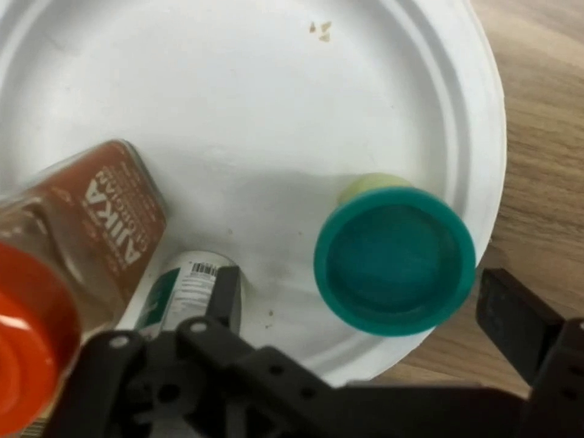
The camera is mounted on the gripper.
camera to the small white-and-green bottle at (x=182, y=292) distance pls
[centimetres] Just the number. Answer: 15.9
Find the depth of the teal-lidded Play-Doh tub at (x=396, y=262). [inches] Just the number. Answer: 5.9
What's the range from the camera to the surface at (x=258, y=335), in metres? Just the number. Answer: 0.213
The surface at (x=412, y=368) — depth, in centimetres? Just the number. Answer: 23.1
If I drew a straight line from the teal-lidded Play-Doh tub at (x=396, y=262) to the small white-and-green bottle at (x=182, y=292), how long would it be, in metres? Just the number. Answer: 0.076
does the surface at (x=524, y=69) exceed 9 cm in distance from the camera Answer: yes
